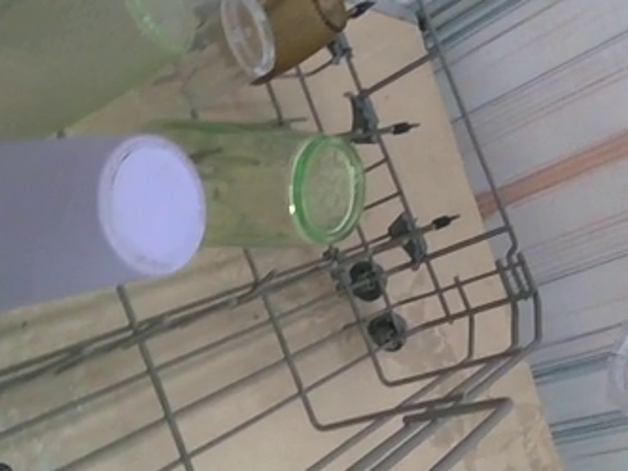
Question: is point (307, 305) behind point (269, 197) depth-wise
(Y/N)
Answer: Y

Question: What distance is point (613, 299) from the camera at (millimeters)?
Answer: Approximately 836 mm.

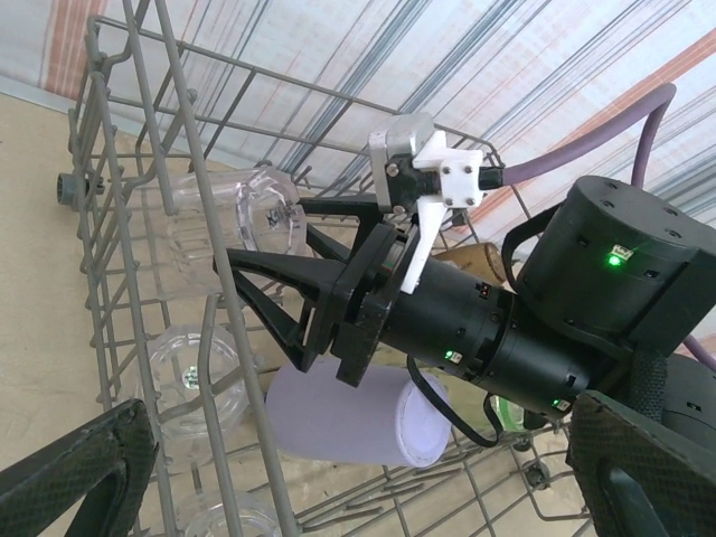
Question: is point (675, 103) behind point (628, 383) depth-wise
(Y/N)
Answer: Y

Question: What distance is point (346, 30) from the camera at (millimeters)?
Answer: Approximately 447 mm.

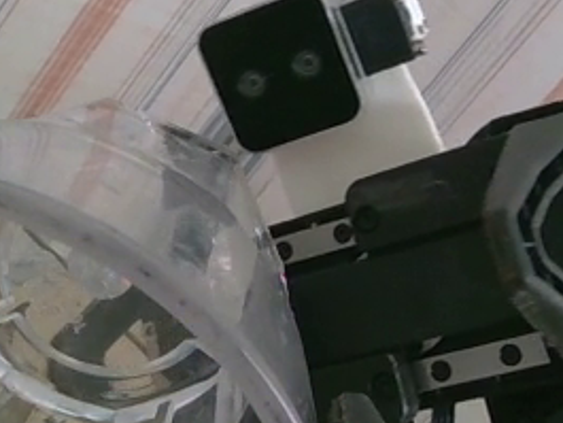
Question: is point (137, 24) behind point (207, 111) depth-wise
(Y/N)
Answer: N

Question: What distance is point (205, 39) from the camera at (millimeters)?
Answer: Approximately 240 mm.

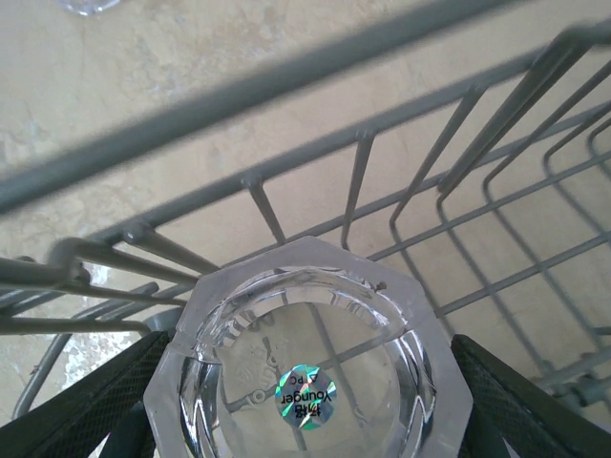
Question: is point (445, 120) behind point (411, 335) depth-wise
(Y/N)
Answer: Y

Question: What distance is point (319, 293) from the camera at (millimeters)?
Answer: Approximately 90 mm.

